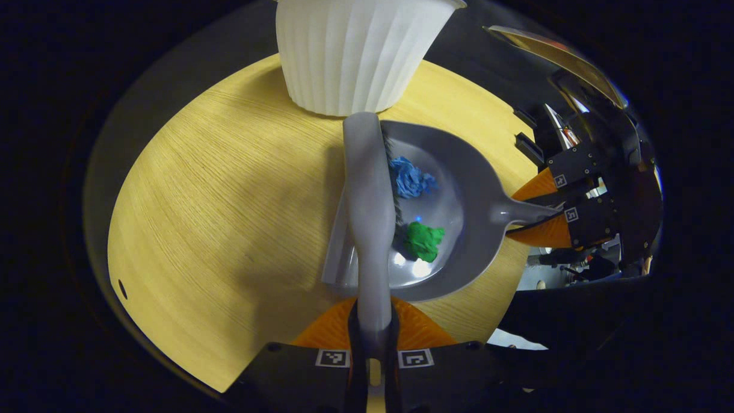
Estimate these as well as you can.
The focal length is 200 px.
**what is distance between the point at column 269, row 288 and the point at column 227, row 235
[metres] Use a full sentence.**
The direct distance between the point at column 269, row 288 and the point at column 227, row 235 works out to 0.088 m.

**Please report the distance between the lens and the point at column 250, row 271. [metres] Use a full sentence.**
The point at column 250, row 271 is at a depth of 0.177 m.

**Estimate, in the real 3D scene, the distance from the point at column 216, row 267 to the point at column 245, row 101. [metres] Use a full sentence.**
The real-world distance between the point at column 216, row 267 and the point at column 245, row 101 is approximately 0.312 m.

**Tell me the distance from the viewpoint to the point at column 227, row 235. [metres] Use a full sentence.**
The distance from the camera to the point at column 227, row 235 is 0.186 m.

